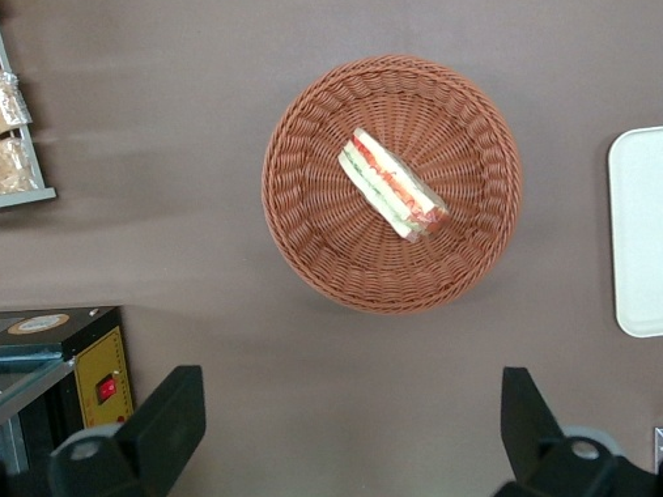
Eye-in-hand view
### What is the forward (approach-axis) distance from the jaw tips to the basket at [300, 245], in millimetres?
435 mm.

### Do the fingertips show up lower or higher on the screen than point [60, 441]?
Higher.

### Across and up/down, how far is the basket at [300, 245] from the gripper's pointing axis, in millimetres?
97 mm left and 59 mm down.

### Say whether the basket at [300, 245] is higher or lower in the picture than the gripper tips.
Higher.

